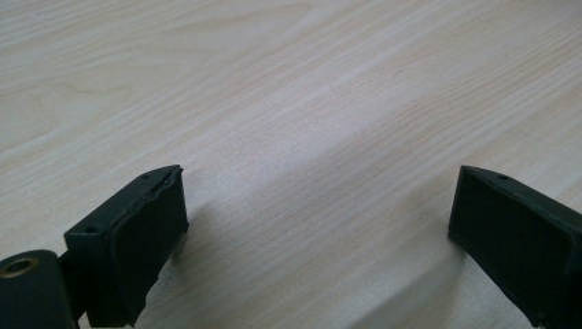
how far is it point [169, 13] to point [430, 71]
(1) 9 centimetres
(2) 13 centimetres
2
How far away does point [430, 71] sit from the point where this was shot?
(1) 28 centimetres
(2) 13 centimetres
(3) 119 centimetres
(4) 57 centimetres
2
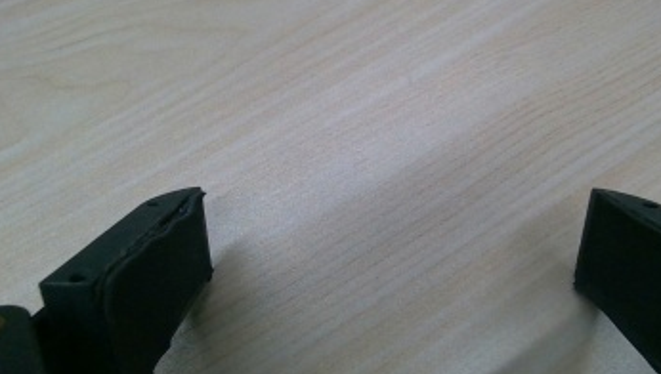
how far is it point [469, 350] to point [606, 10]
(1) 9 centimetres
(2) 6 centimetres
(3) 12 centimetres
3
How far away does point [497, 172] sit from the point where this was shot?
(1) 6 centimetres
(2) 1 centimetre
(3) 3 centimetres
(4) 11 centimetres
4
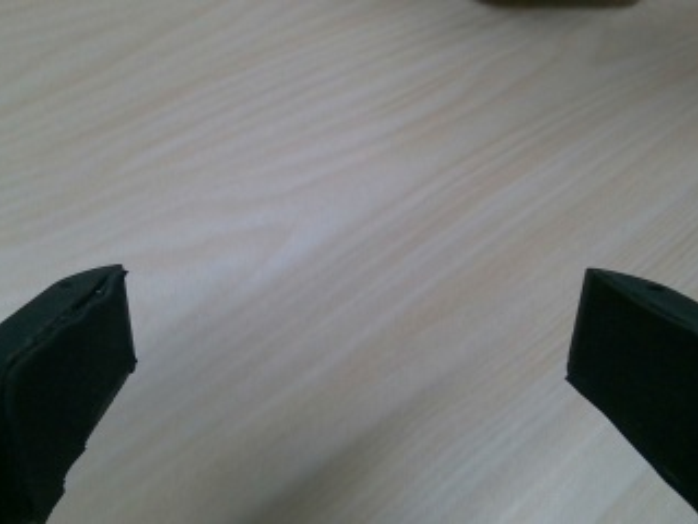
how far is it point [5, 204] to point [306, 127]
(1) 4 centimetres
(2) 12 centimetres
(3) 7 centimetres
2
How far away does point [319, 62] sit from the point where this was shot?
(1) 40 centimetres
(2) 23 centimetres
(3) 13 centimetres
2
